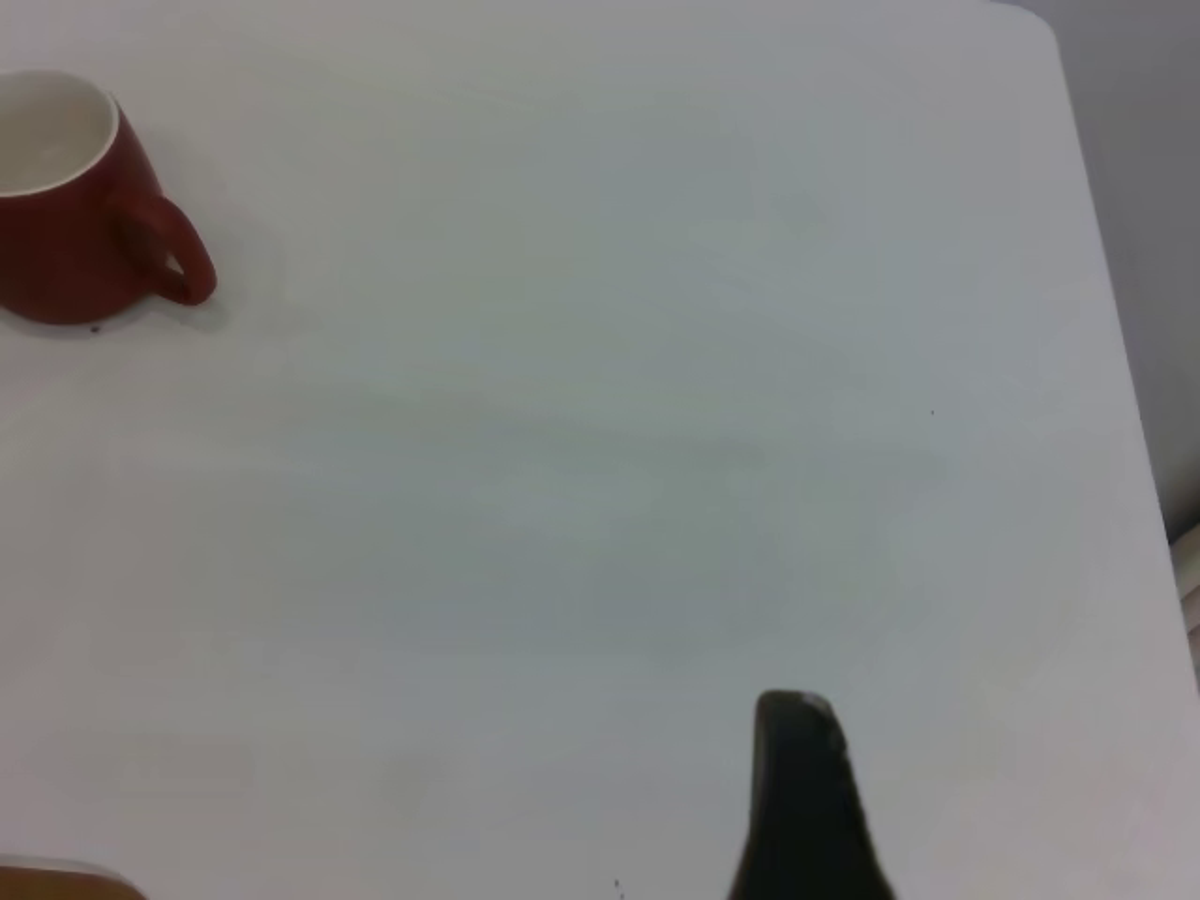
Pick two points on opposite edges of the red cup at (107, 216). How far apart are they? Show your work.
True size ≈ 10.1 cm
Opposite edges: (107, 94), (107, 315)
Size in pixels = 315 - 94 = 221 px
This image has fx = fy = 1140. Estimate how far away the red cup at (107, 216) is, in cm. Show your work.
Depth = focal length × true size / size in pixels = 1140 × 10.1 / 221 = 52.1 cm
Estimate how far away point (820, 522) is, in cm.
52.6
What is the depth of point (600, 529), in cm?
51.7
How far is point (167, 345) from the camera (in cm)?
55.1
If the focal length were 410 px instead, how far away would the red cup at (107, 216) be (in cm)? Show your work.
Depth = focal length × true size / size in pixels = 410 × 10.1 / 221 = 18.7 cm
